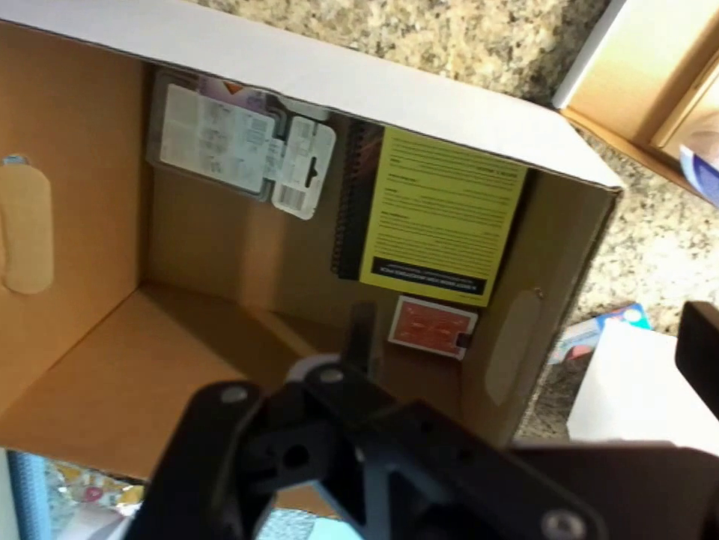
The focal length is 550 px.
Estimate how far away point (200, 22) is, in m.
0.42
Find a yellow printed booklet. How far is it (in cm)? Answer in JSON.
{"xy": [442, 217], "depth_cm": 54.5}
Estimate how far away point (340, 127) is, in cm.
54.2
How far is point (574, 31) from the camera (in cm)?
50.1
